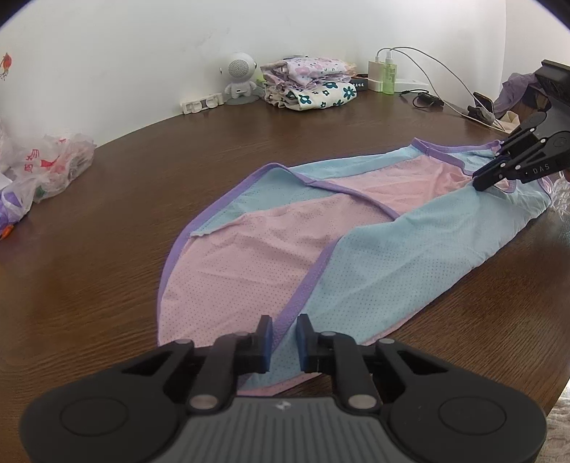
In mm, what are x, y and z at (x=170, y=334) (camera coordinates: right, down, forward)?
(-77, 67, 160)

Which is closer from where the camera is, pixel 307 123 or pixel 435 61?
pixel 307 123

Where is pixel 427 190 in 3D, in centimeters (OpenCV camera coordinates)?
(15.6, -4.8, 26.6)

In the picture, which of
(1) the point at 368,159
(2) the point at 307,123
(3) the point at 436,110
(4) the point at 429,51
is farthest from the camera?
(4) the point at 429,51

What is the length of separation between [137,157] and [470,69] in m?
1.26

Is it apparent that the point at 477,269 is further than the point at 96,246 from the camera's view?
No

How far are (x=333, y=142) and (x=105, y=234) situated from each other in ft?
1.06

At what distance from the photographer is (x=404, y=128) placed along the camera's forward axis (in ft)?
1.39

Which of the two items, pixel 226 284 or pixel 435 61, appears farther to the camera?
pixel 435 61

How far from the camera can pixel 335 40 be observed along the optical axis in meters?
0.63

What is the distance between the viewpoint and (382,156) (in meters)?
0.31

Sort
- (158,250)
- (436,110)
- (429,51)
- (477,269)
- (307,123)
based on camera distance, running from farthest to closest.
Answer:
(429,51), (436,110), (307,123), (158,250), (477,269)

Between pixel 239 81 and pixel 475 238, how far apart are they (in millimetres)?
589

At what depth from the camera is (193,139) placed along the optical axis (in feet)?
1.44

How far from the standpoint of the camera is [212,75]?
1.916 ft

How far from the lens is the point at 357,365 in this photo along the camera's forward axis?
75mm

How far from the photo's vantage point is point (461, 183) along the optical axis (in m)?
0.27

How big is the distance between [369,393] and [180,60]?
28.23 inches

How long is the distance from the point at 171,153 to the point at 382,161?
0.32m

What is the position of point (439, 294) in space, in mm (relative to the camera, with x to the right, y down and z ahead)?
(113, 43, 170)

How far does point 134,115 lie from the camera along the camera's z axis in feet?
1.83

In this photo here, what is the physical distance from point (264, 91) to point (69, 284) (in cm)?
58.0

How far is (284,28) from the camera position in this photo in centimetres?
56.4
